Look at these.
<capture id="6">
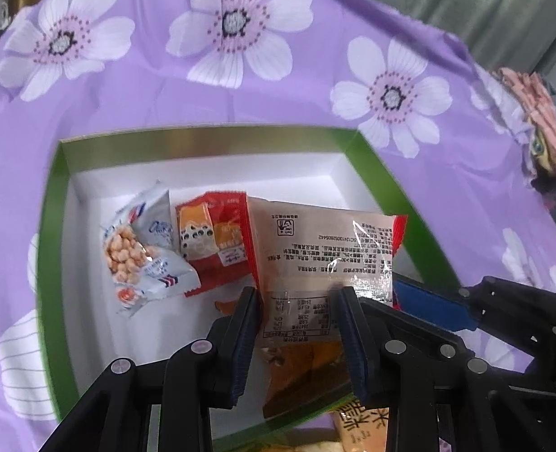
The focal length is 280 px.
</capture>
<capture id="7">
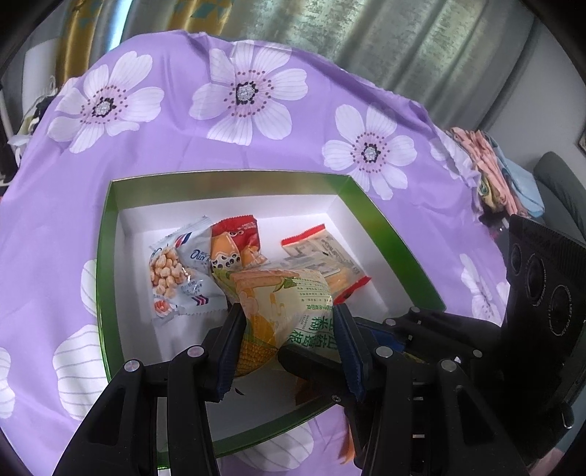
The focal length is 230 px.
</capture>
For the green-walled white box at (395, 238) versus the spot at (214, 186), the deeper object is the green-walled white box at (395, 238).
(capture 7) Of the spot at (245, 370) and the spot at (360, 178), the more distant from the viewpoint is the spot at (360, 178).
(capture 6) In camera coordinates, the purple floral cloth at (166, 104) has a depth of 0.30m.
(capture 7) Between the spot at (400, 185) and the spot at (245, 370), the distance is 0.52m.
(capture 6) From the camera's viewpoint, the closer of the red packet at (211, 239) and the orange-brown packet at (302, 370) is the orange-brown packet.
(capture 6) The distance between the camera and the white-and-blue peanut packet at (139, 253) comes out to 0.14m.
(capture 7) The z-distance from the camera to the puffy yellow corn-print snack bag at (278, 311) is 0.11m.
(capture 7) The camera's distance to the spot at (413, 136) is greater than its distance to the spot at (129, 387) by 0.40m.
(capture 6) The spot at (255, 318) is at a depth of 0.10m.
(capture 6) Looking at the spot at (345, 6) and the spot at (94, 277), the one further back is the spot at (345, 6).
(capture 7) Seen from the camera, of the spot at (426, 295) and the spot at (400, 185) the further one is the spot at (400, 185).
